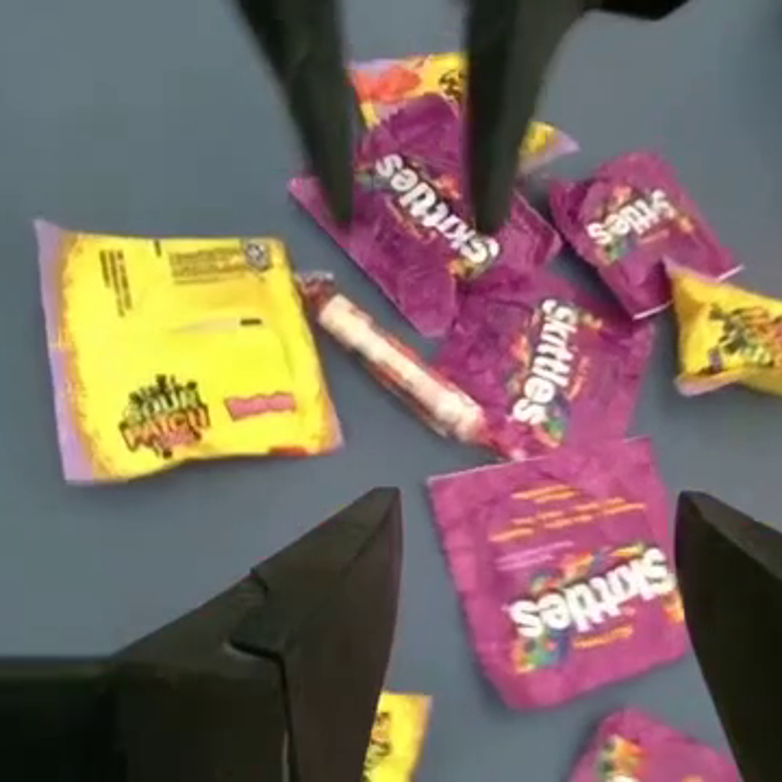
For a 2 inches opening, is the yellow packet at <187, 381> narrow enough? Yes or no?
No.

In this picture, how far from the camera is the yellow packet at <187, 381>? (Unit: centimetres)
20.2 centimetres.

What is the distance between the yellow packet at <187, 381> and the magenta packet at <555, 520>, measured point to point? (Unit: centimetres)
11.9 centimetres.

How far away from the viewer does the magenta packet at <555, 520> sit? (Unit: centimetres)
22.7 centimetres.

